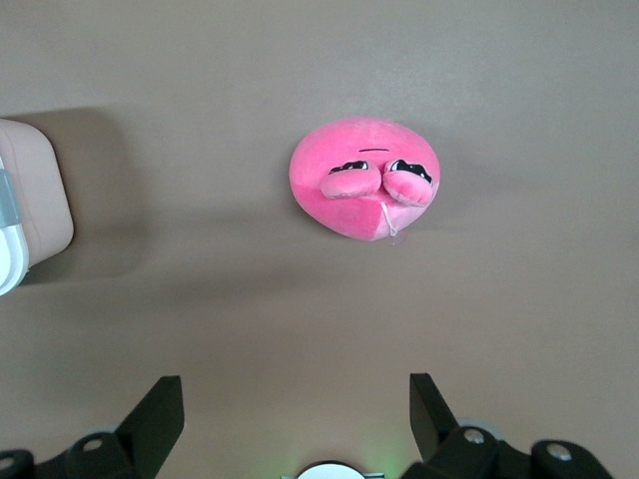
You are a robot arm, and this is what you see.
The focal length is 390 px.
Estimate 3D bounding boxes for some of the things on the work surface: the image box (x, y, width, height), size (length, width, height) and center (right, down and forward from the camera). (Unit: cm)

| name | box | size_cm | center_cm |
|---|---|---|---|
| pink plush toy | [290, 118, 150, 122] | [16.2, 14.7, 18.9] | [4.9, -8.0, 46.8] |

